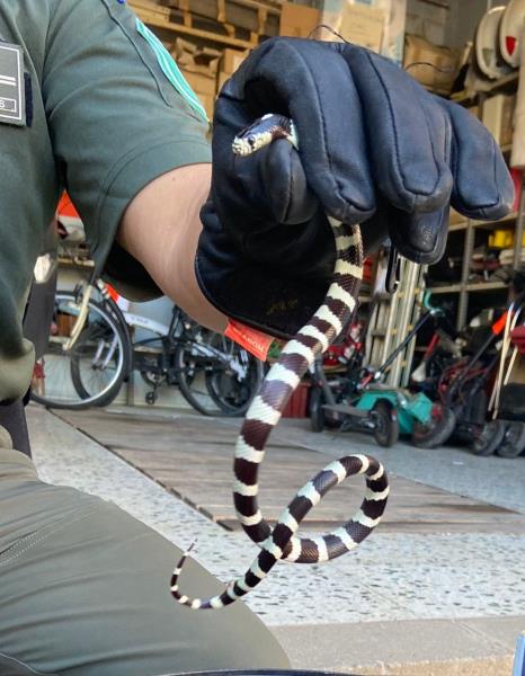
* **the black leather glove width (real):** 0.143 m
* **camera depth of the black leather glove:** 0.642 m
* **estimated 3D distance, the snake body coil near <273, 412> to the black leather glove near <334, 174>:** 0.130 m
